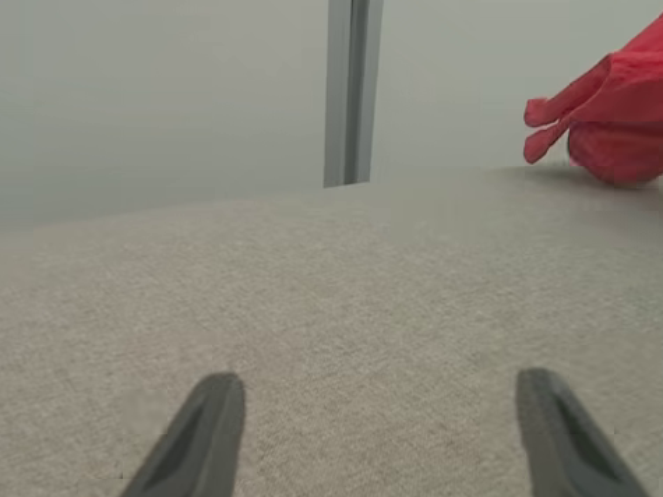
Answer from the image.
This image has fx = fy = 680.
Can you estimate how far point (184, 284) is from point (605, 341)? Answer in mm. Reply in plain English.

A straight line from point (605, 341) to point (184, 284) would be 153 mm long.

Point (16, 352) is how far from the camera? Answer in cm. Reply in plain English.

Measured from the camera, point (16, 352) is 21.1 cm away.

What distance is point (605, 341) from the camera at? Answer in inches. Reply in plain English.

From where the picture was taken, point (605, 341) is about 9.0 in away.

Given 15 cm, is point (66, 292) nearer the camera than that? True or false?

False

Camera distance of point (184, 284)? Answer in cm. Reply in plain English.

Point (184, 284) has a depth from the camera of 26.2 cm.

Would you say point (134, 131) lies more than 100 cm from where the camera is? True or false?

False

